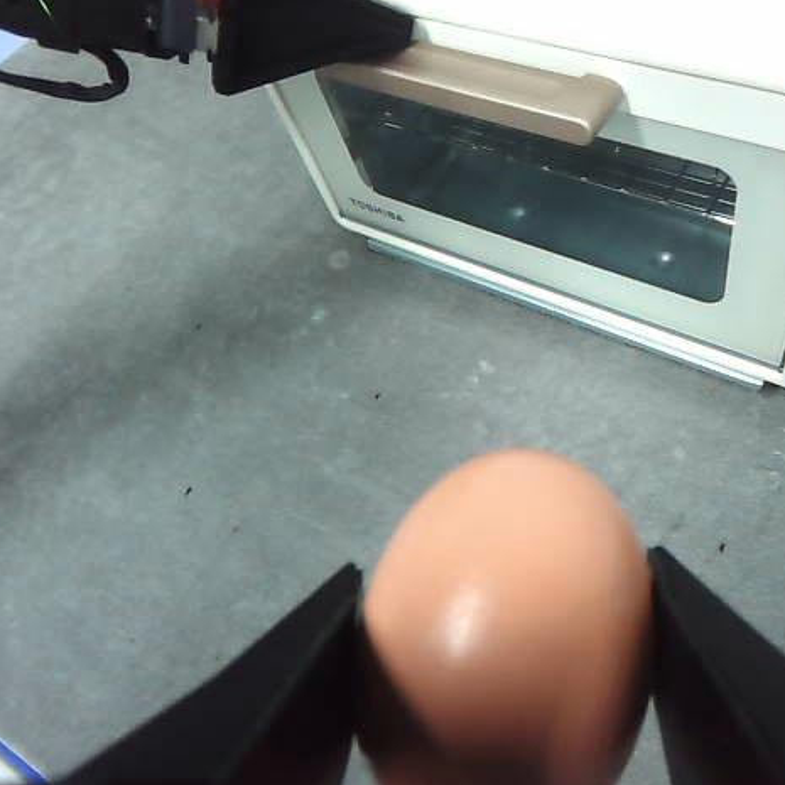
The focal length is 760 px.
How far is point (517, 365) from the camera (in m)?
0.457
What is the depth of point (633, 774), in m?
0.337
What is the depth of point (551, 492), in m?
0.102
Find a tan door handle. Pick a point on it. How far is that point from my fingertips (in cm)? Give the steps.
Where the fingertips would meet: pixel (505, 580), depth ≈ 12.3 cm
Tan door handle: pixel (544, 103), depth ≈ 28.5 cm
Forward = object depth - fingertip depth = 28.5 - 12.3 = 16.2 cm
Right of the fingertips ≈ 1.6 cm
Down from the fingertips ≈ -14.0 cm
Distance = √(forward² + right² + down²) = √(16.2² + 1.6² + (-14.0)²) = 21.5 cm
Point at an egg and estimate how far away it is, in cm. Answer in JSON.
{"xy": [507, 606], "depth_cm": 9.0}
